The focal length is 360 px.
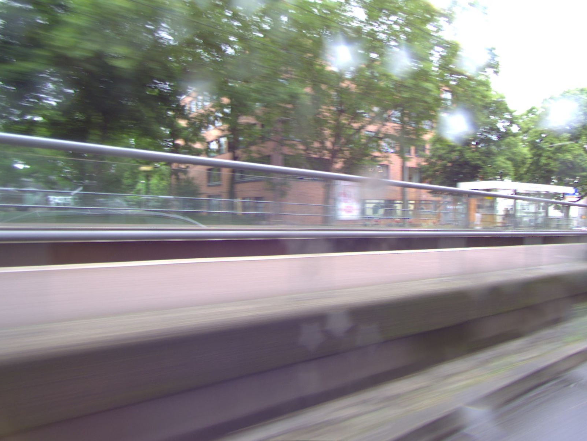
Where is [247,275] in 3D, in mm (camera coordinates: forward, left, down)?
(3782, 477, 553)

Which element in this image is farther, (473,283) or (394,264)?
(394,264)

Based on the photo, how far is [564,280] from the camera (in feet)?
15.6

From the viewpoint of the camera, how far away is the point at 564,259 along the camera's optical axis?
19.8 feet

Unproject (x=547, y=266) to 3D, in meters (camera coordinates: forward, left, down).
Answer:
(5.14, -3.70, 0.65)

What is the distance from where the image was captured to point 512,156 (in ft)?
93.8

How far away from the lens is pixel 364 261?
5074 millimetres

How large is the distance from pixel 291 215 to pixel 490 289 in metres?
29.9

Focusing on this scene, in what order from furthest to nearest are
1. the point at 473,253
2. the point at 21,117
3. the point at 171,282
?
the point at 21,117 → the point at 473,253 → the point at 171,282

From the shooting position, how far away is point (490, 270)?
15.4 feet

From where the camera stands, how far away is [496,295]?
377 centimetres

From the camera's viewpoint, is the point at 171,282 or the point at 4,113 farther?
the point at 4,113

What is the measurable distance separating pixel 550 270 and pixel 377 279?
2765 mm

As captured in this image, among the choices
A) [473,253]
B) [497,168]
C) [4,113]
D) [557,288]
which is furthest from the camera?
[497,168]

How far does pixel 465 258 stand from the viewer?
18.8 feet

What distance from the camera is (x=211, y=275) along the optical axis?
374cm

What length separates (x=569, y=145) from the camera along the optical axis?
36750 millimetres

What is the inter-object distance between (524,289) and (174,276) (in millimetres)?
3906

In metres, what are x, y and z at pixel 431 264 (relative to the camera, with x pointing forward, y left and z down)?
(4.99, -1.94, 0.60)

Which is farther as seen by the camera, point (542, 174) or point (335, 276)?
point (542, 174)

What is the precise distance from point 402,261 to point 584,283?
2837 millimetres

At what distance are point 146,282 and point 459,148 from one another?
3195cm

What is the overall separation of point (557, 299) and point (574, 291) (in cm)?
32
